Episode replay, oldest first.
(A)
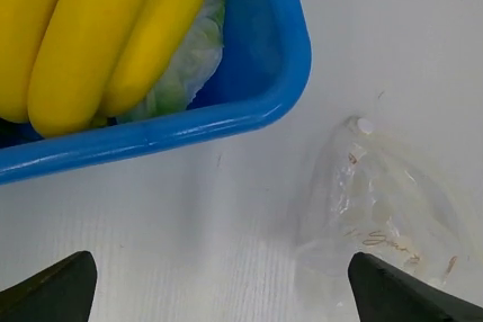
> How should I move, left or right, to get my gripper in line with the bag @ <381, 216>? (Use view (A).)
right
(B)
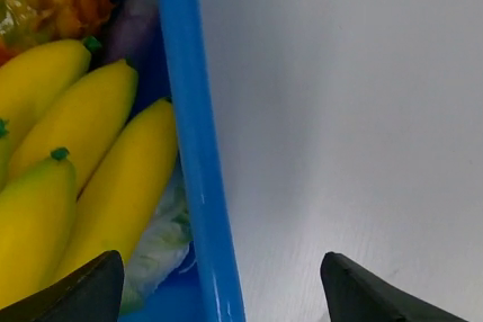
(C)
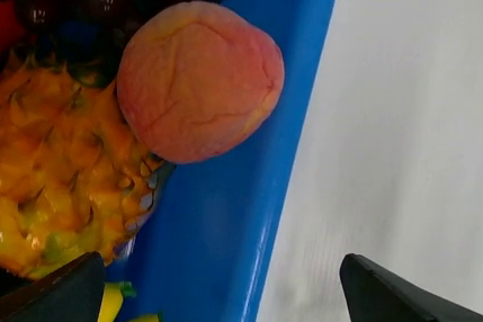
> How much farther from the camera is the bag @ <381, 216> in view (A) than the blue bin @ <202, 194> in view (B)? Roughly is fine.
0.19 metres
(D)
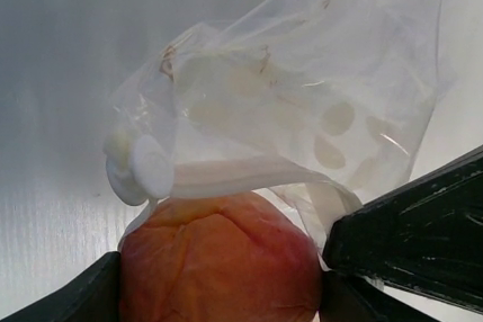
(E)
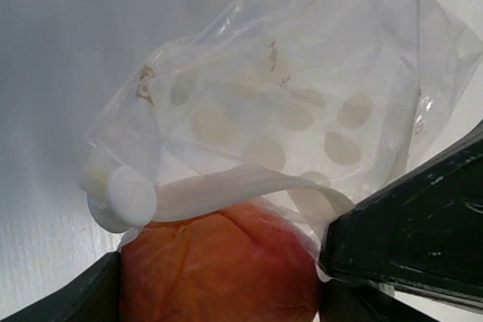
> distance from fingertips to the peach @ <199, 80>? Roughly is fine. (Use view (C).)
0.07 metres
